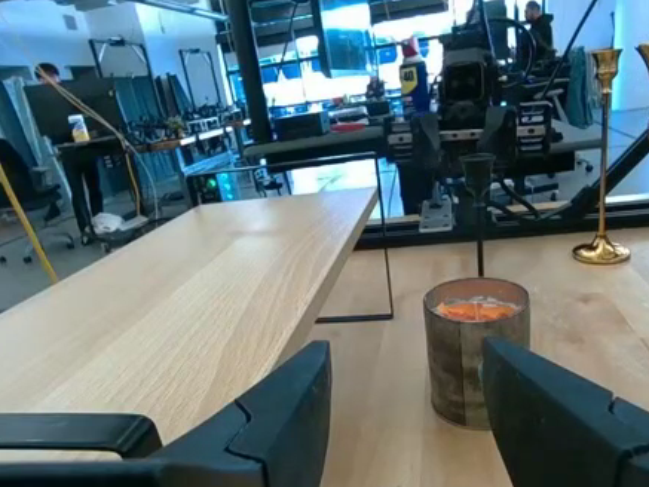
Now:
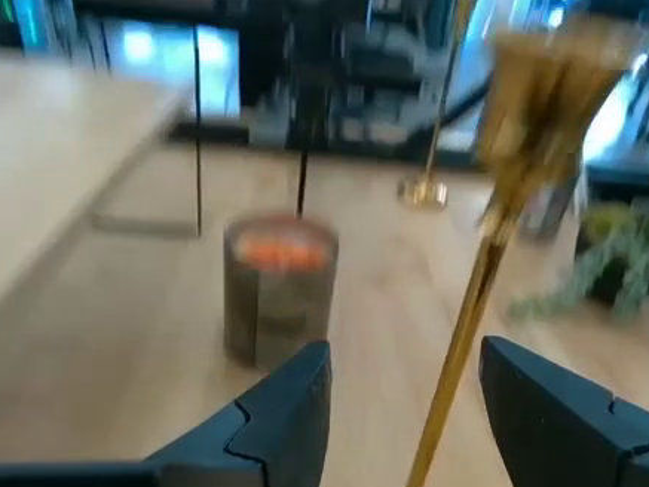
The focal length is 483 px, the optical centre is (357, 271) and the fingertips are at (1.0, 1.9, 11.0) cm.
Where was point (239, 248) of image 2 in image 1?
[437, 307]
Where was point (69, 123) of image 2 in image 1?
[297, 234]
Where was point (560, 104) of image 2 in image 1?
out of view
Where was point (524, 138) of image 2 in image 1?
out of view
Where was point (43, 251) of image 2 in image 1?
[298, 326]
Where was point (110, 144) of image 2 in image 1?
[331, 239]
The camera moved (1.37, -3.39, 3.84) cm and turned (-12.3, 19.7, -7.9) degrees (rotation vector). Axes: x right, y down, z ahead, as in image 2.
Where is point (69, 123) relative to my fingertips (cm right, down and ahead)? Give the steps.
Same point in image 1: (297, 234)
Lens distortion: too large to triangulate
Estimated depth ≈ 27.7 cm
Right of the camera ≈ -16.7 cm
Down from the camera ≈ -8.6 cm
Offset = (right, down, depth) − fingertips = (-16.7, -8.6, 27.7) − (1.0, 1.9, 11.0) = (-17.7, -10.5, 16.7) cm
If I closed now, would that point be between the fingertips? no
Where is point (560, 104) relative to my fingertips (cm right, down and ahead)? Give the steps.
Same point in image 1: out of view, so can't triangulate
Estimated depth ≈ 9.7 cm
Right of the camera = (x − centre x) × depth ÷ focal length = (560 − 357) × 9.7 ÷ 483 = 4.1 cm
Down from the camera = (y − centre y) × depth ÷ focal length = (104 − 271) × 9.7 ÷ 483 = -3.4 cm
Offset = (right, down, depth) − fingertips = (4.1, -3.4, 9.7) − (1.0, 1.9, 11.0) = (3.1, -5.3, -1.3) cm
If I closed now, would that point be between the fingertips? no
